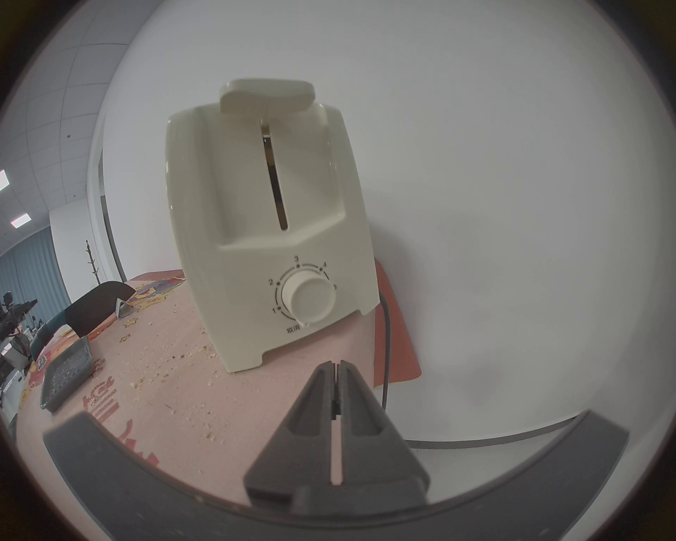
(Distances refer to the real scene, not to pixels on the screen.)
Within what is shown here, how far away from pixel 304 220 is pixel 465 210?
0.240 meters

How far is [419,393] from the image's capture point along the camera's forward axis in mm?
366

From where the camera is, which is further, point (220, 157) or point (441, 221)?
point (441, 221)

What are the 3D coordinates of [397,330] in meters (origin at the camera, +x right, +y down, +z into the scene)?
(0.103, 0.105, 0.303)

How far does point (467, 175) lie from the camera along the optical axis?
20.1cm

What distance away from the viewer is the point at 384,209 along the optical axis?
26.2 cm

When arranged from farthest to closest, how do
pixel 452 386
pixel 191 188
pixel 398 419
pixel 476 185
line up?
pixel 398 419 > pixel 452 386 > pixel 476 185 > pixel 191 188

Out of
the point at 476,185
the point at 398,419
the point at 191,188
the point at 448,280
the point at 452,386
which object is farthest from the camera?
the point at 398,419

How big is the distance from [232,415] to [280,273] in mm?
82

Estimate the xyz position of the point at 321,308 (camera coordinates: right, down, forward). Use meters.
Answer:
(-0.009, 0.022, 0.103)

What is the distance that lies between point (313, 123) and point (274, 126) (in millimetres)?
25

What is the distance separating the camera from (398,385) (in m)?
0.365

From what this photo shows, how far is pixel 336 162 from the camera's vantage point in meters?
0.105

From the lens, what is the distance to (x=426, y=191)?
23.2cm

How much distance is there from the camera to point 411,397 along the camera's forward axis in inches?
14.71

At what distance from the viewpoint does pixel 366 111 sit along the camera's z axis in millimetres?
212

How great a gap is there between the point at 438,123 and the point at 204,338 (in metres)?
0.369

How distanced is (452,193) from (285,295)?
25.5 centimetres

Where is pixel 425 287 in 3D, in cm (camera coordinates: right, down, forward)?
(14.3, 2.7, 28.4)

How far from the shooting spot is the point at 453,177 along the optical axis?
0.687 ft

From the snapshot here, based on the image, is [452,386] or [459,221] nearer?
[459,221]

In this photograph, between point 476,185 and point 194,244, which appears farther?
point 476,185

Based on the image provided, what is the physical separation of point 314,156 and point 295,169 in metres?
0.016
